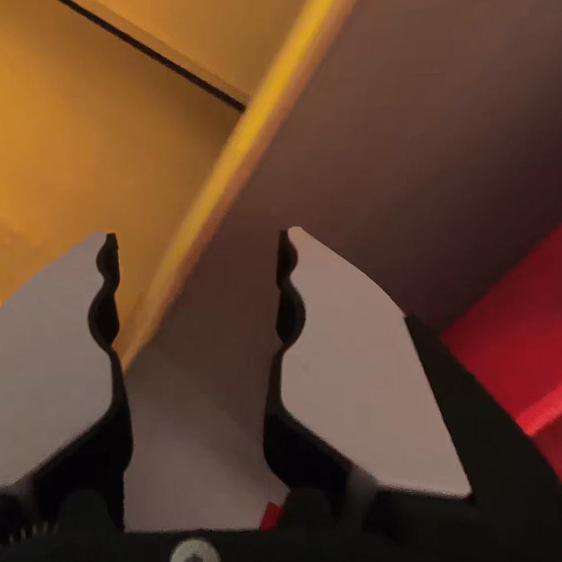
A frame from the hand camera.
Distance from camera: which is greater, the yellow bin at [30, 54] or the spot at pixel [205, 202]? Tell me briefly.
Looks like the yellow bin at [30, 54].
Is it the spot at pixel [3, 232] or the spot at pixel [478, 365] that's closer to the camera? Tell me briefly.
Closer: the spot at pixel [478, 365]
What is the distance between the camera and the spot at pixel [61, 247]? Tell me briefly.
Around 231 mm.
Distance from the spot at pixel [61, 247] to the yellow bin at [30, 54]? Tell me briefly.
Around 103 mm, point to point.
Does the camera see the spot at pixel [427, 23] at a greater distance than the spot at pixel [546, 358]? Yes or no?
yes
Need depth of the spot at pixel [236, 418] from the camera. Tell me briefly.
It's about 241 mm away.
